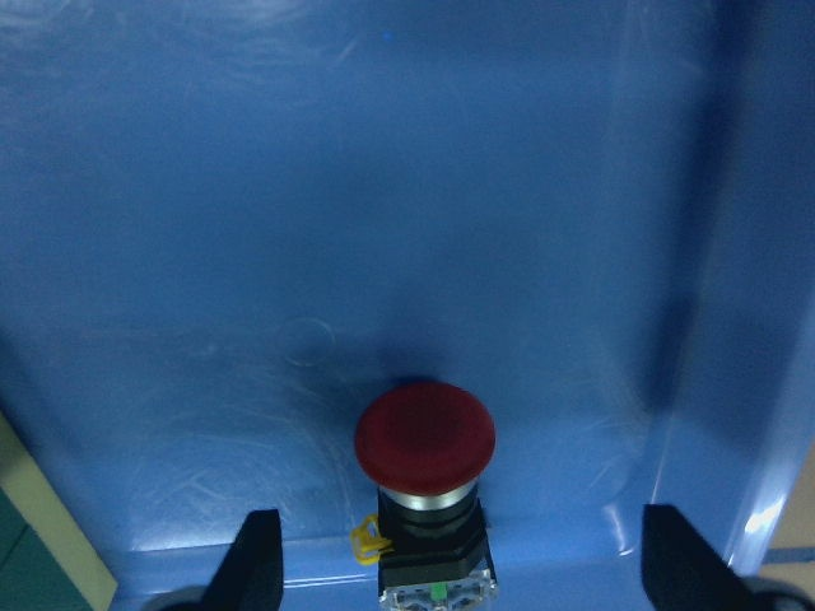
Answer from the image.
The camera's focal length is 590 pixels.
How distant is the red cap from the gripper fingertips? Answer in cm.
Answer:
2.4 centimetres
